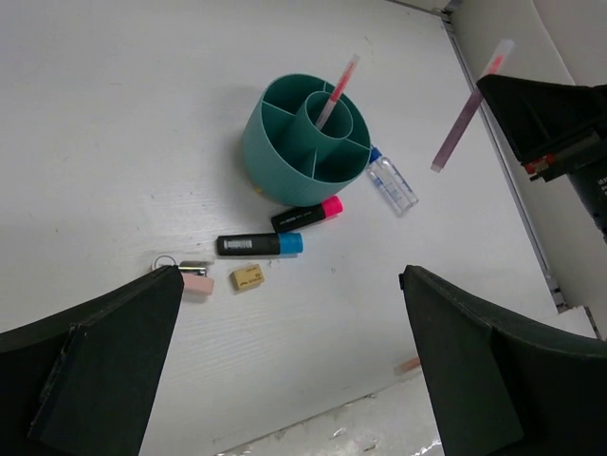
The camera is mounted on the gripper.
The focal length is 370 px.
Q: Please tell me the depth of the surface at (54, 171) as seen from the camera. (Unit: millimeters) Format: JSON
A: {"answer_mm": 375}
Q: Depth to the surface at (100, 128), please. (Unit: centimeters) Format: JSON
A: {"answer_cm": 41.0}
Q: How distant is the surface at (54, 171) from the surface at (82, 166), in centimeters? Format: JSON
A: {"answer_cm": 2.6}
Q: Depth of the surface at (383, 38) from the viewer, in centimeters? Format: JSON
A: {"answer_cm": 71.7}
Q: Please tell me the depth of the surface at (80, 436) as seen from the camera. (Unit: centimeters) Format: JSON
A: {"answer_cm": 8.5}
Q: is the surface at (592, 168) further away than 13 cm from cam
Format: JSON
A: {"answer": true}
